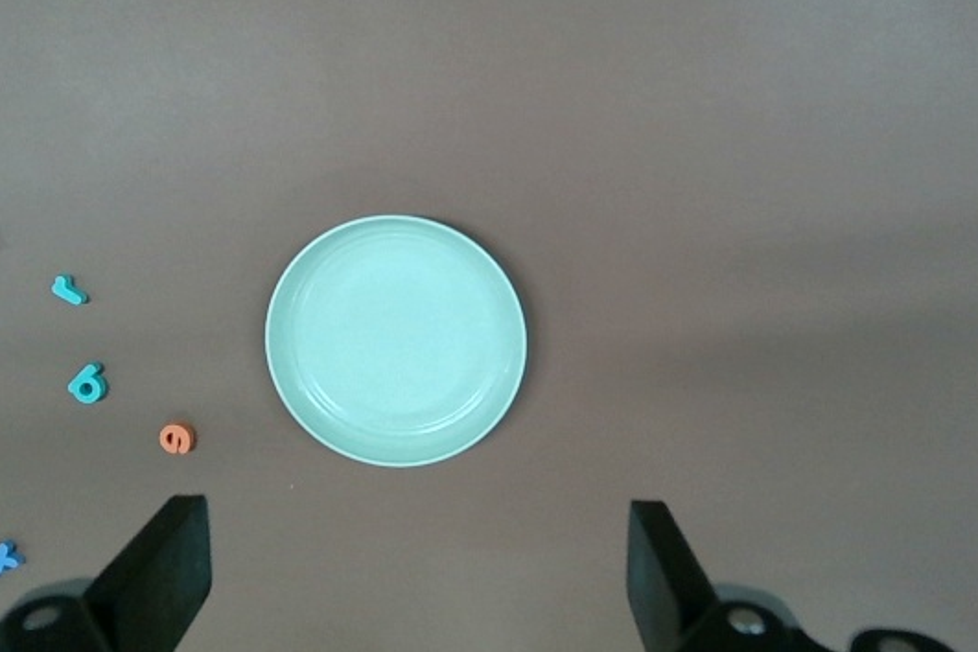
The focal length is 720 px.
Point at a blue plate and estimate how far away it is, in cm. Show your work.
Pixel: (396, 323)
Endpoints: (266, 340), (525, 340)
Size in pixels = 525 - 266 = 259 px
Actual size ~ 19.8 cm
Distance from the camera = focal length * actual size / size in pixels = 720 * 19.8 / 259 = 55.0 cm
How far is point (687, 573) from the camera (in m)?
0.118
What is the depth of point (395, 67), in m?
0.527
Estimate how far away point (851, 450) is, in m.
0.560
